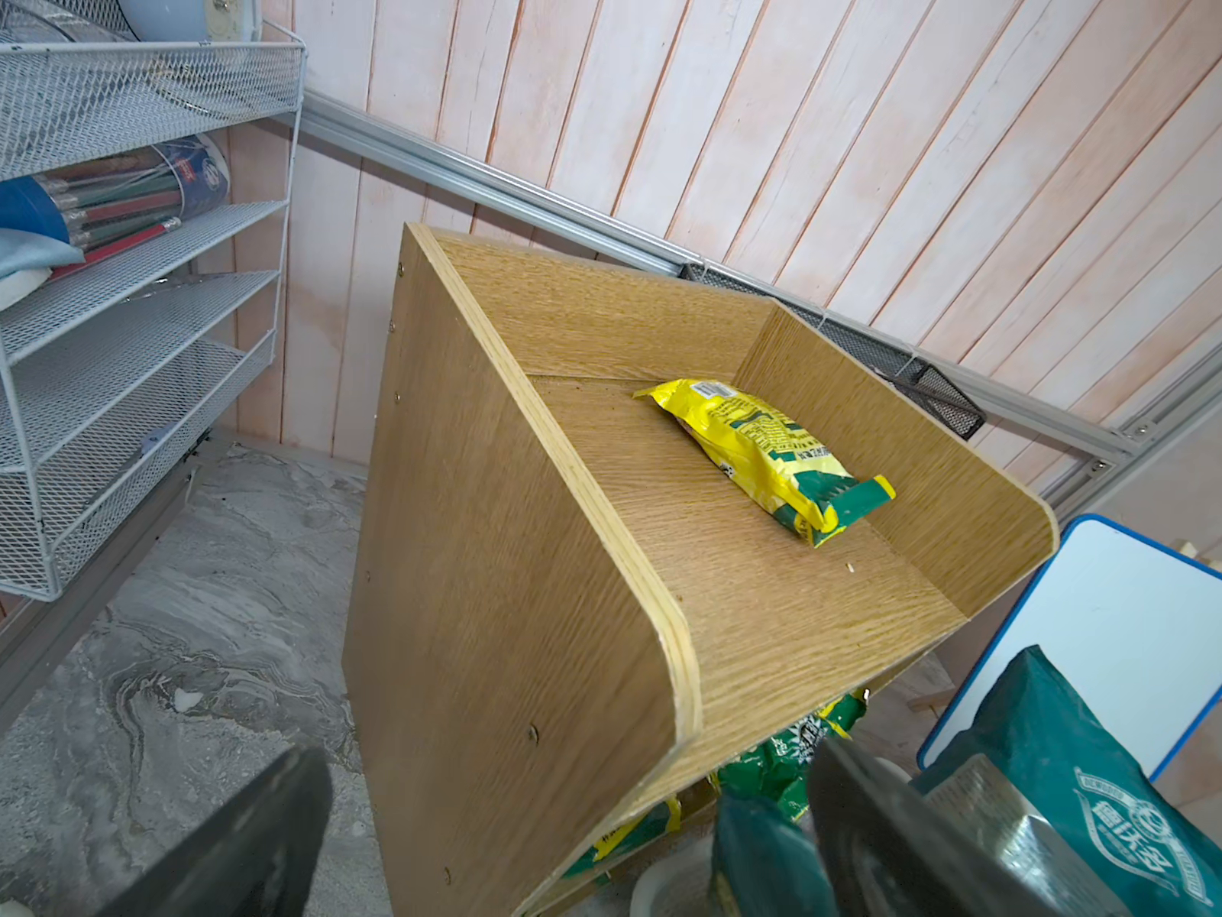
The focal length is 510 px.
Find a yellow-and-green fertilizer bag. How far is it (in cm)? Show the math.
Pixel: (758, 444)
Edges: (670, 381), (858, 519)
Span in the image = √((858 - 670)² + (519 - 381)²) = 233 px
Real span ≈ 14.2 cm
Depth = focal length · real span / span in the image = 510 · 14.2 / 233 = 31.1 cm
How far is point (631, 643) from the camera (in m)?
0.13
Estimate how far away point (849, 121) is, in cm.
49.8
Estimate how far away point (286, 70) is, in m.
0.41
